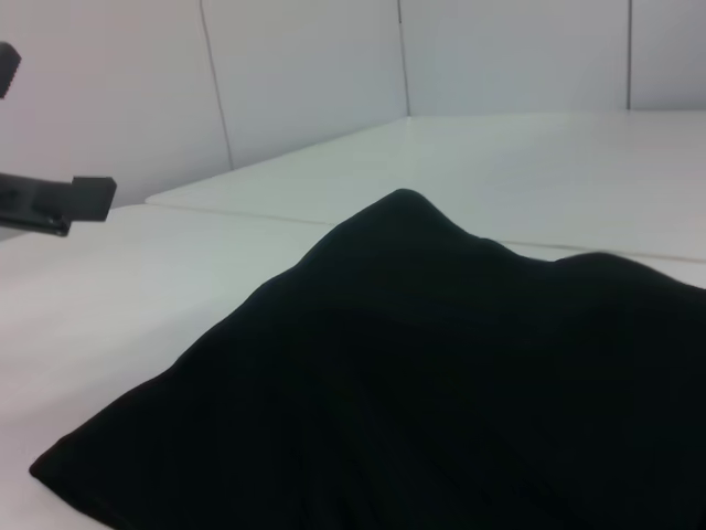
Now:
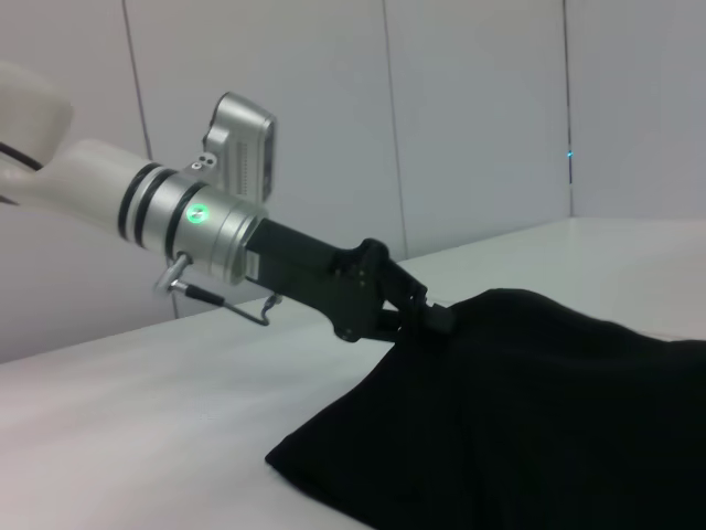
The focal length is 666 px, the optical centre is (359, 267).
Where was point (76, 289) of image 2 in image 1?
out of view
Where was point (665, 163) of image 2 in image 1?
[495, 56]
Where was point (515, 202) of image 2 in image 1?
[349, 102]
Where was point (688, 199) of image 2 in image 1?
[518, 93]
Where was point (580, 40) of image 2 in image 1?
out of view
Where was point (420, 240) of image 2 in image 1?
[247, 148]
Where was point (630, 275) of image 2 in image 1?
[457, 176]
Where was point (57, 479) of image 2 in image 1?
out of view
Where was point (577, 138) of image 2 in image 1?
[409, 30]
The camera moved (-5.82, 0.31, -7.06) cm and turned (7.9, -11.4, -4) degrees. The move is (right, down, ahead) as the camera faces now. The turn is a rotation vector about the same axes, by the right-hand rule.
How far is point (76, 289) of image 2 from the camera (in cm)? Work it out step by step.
Match in image 1: out of view, so can't triangulate
Estimated depth: about 81.2 cm
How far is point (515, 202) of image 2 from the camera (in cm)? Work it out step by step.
Match in image 1: (349, 102)
Lens distortion: small
Corrected for the turn = (349, 102) rotated by (-7.9, 11.4, 4) degrees = (490, 199)
Shift in x = 490 - 515 = -25 px
Pixels from centre = 490 - 359 = 131 px
Depth = (focal length * move right - pixels from centre * move ahead) / shift = (666 * (-5.82) - 131 * (-7.06)) / (-25) = (-3876.12 - (-924.86)) / (-25) = -2951.26 / (-25) = 118.1 cm
